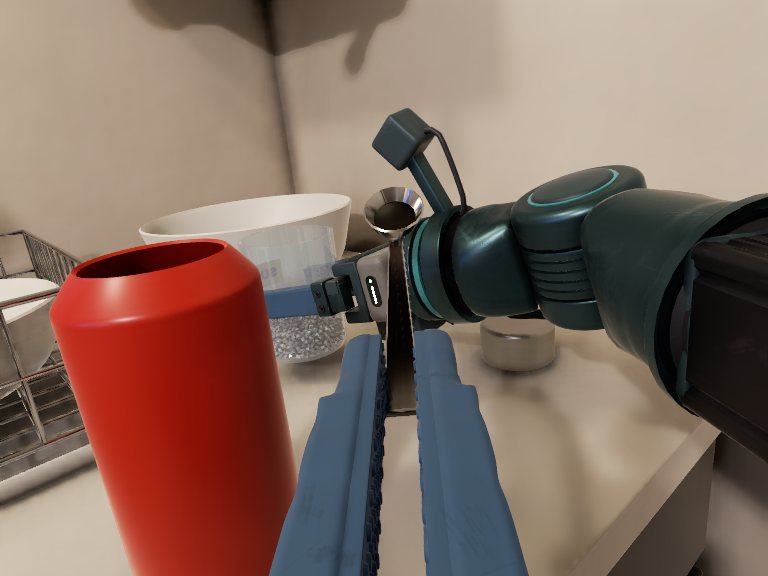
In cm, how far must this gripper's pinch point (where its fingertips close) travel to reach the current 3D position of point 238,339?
5.2

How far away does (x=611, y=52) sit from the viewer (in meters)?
0.442

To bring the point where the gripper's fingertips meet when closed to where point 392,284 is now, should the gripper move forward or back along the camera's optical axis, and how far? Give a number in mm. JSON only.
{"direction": "forward", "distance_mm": 38}

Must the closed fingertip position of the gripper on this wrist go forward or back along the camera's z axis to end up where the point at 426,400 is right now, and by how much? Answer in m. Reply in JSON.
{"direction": "back", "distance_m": 0.044}

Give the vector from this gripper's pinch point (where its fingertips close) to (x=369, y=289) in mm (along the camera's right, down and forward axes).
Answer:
(-13, -21, 138)

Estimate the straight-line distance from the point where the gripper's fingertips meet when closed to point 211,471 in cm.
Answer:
7.2

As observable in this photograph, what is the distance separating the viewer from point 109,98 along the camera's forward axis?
26.55 inches

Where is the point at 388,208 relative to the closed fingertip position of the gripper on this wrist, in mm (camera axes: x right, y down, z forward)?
(-3, -60, 86)

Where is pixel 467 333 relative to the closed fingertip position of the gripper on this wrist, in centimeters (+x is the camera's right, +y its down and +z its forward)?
(6.8, 1.8, 29.5)

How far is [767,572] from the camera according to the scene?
0.467 meters

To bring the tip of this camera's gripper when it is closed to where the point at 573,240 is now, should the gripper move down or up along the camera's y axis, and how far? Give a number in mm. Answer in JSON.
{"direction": "up", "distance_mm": 43}

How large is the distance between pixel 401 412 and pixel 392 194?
13.1 cm

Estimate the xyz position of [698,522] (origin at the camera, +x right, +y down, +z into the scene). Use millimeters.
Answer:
(253, 189, 423)

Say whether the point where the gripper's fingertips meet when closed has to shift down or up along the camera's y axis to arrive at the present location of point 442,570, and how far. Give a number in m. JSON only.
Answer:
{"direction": "down", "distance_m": 0.020}

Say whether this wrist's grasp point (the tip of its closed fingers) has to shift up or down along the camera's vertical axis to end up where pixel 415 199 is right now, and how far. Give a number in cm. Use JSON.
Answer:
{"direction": "up", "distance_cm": 6.4}

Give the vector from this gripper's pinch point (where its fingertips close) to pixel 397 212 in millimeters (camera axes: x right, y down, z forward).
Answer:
(1, -58, 83)

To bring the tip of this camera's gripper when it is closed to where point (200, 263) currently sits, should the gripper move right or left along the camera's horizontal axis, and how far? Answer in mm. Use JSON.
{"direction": "left", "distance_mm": 63}

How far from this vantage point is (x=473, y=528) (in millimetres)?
83
